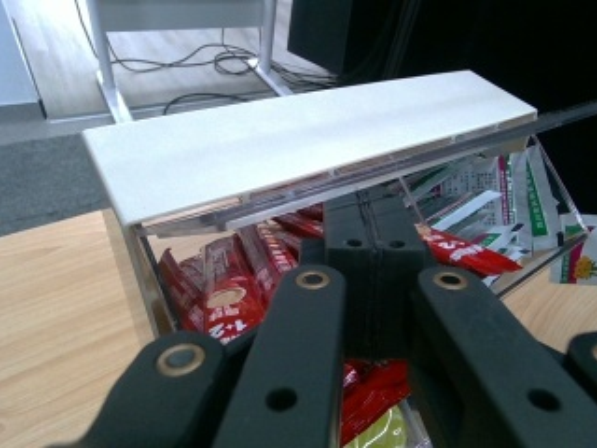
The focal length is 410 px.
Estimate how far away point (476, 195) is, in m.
0.249
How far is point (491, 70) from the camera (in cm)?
123.8
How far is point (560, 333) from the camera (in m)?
0.471
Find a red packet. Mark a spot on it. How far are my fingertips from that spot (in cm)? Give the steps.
Where the fingertips would meet: at (368, 231), depth: about 11.2 cm
Red packet: at (234, 312), depth: about 14.6 cm
Forward = object depth - fingertip depth = 14.6 - 11.2 = 3.4 cm
Right of the fingertips: about -4.5 cm
Down from the fingertips: about 3.0 cm
Total distance = sqrt(forward^2 + right^2 + down^2) = sqrt(3.4^2 + (-4.5)^2 + 3.0^2) = 6.4 cm
